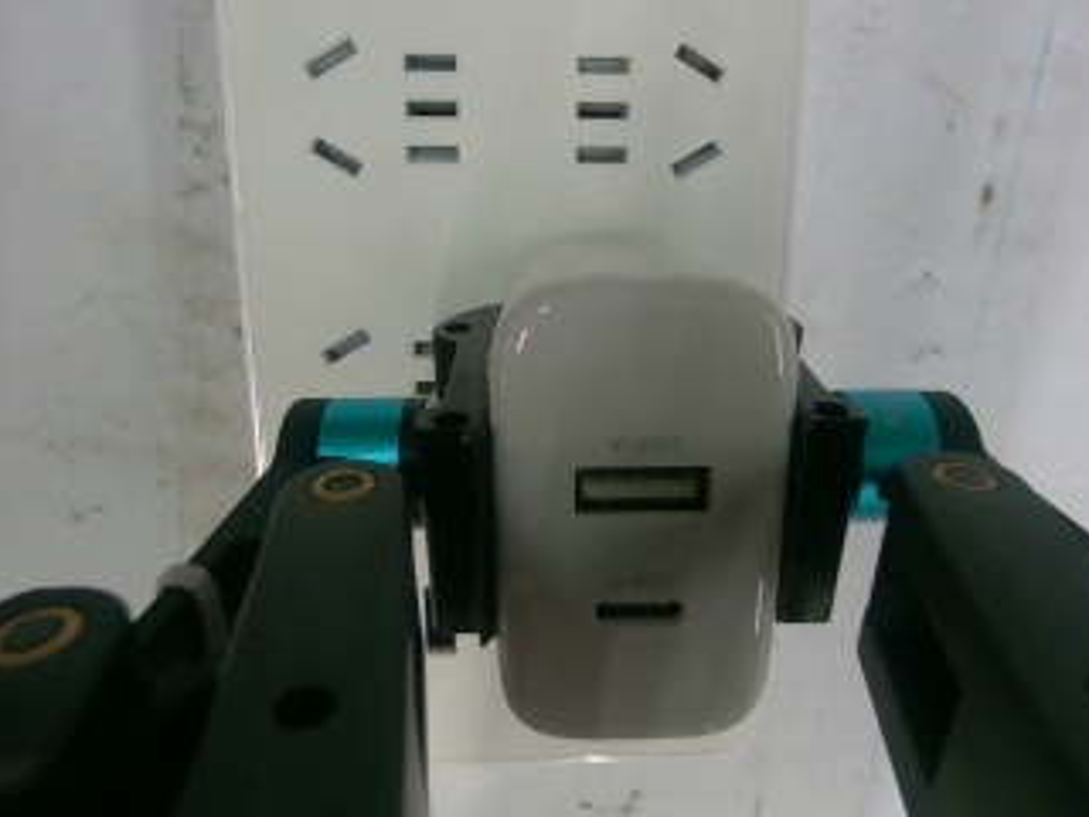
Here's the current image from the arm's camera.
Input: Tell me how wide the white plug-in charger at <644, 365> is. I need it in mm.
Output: 34 mm
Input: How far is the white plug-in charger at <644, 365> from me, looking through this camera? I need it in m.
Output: 0.084 m
